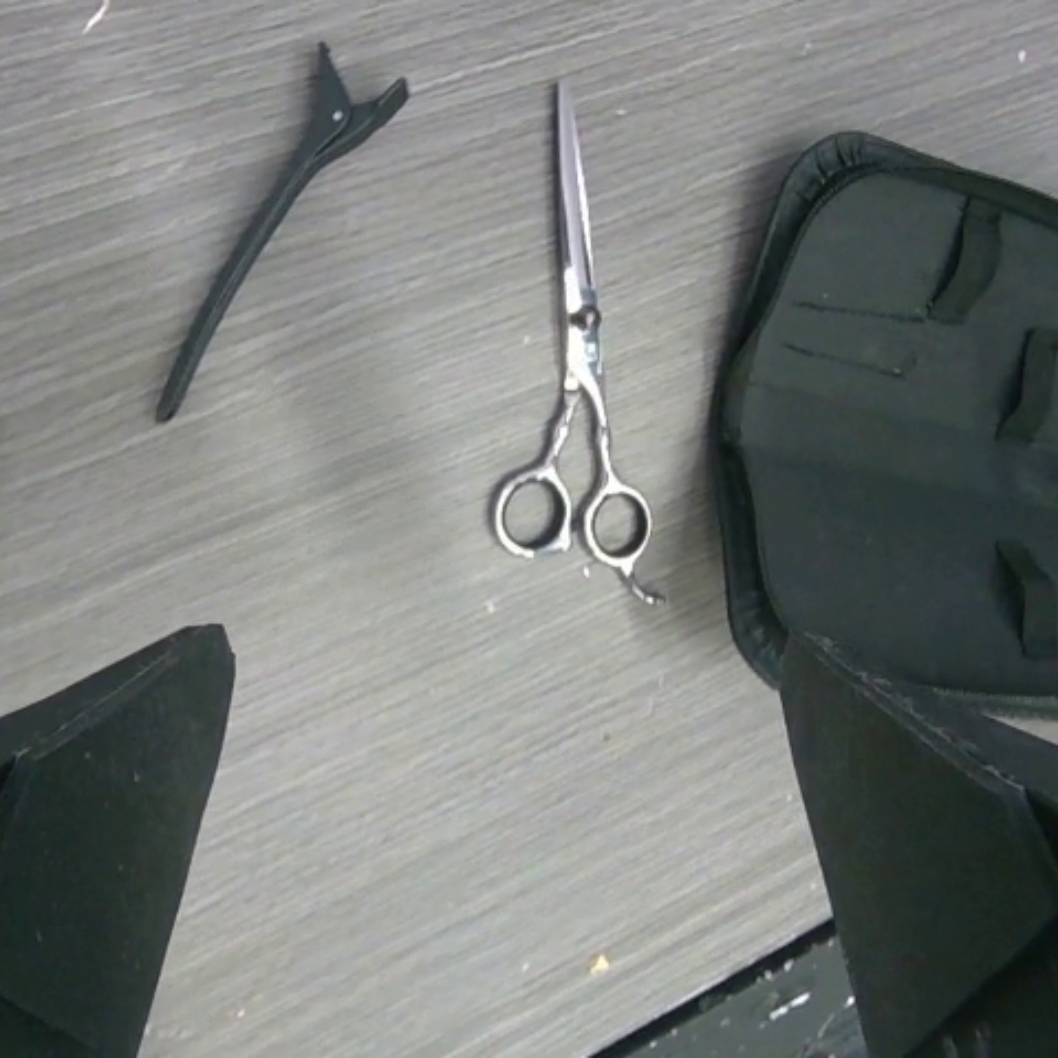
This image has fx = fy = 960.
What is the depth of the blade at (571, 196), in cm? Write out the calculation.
True size ≈ 6.8 cm
Edge pixels: (560, 82), (582, 308)
Size in the image = √((582 - 560)² + (308 - 82)²) = 227 px
Distance = focal length · true size / size in the image = 960 · 6.8 / 227 = 28.8 cm
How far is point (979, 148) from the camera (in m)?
0.347
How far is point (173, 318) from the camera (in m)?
0.266
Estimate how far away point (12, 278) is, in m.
0.251
